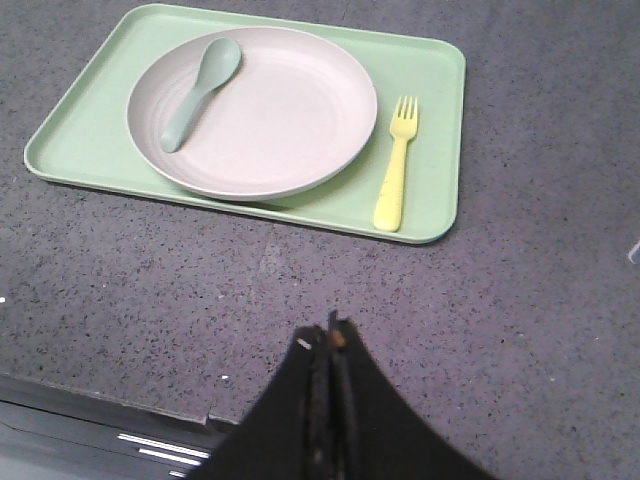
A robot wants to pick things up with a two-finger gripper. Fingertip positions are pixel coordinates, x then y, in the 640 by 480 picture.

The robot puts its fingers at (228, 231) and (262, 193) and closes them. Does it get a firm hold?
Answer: No

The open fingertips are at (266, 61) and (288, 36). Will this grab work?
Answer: Yes

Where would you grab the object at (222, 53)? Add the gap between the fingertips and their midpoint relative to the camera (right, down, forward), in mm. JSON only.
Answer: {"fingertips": [[329, 92], [384, 82]], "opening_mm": 58, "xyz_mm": [40, -139, 488]}

